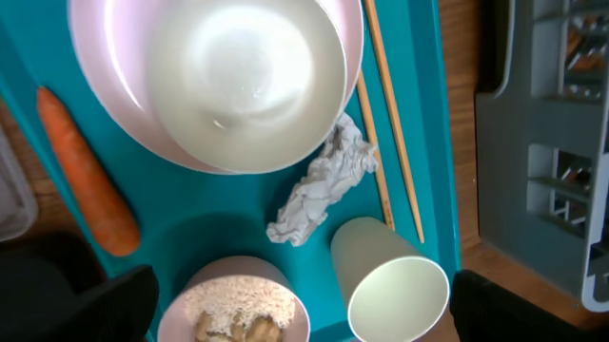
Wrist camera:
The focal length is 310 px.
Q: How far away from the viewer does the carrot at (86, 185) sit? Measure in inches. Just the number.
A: 8.4
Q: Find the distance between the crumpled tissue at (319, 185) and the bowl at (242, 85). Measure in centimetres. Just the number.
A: 9.2
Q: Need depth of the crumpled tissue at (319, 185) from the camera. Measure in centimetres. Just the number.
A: 22.3
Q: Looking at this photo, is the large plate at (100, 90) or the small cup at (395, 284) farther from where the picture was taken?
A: small cup
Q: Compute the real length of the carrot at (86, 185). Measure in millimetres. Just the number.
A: 130
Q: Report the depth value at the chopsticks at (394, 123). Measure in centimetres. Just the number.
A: 25.8
